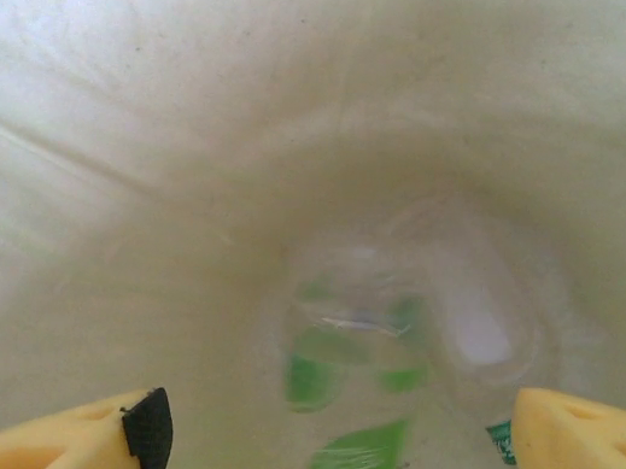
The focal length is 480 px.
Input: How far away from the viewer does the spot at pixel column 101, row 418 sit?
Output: 80 mm
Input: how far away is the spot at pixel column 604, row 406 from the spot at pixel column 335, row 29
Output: 120 mm
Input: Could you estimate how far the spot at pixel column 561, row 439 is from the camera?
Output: 73 mm
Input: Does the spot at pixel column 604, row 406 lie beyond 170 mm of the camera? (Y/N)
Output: N
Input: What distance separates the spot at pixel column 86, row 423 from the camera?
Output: 77 mm
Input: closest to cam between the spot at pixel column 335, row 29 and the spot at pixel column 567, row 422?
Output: the spot at pixel column 567, row 422
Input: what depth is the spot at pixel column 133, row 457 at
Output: 80 mm
